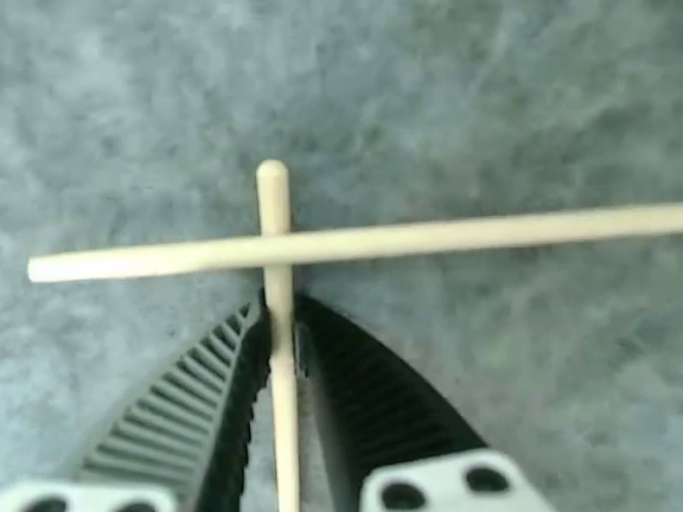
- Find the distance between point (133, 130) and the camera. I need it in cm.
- 10.3 centimeters
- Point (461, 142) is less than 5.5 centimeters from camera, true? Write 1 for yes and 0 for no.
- 0
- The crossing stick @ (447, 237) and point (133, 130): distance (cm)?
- 6.5 centimeters
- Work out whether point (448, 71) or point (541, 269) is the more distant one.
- point (541, 269)
